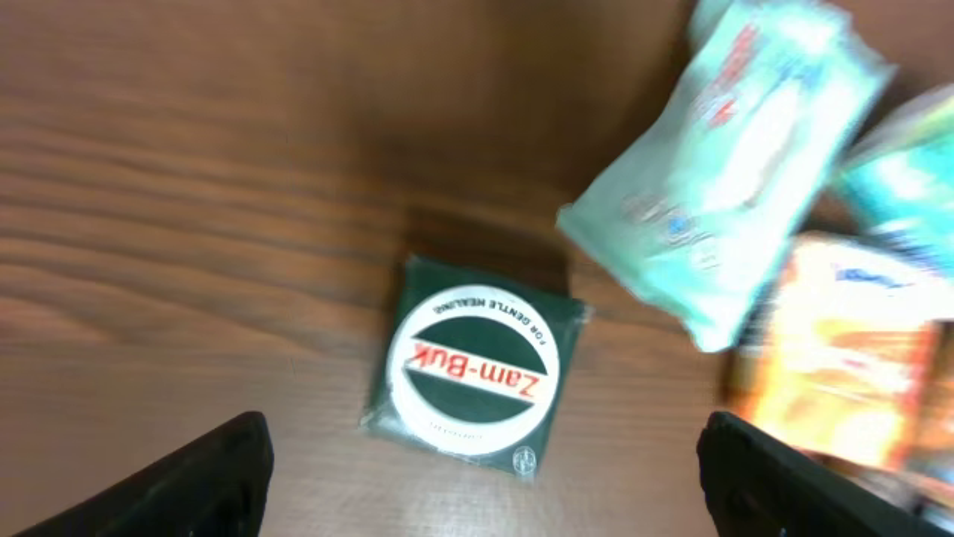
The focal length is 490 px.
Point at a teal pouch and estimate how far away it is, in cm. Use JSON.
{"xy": [683, 218], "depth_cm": 15.6}
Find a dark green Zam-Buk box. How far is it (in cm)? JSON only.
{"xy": [465, 397], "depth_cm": 16.1}
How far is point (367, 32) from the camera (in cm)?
18.2
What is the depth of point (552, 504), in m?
0.187
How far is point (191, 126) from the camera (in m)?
0.178
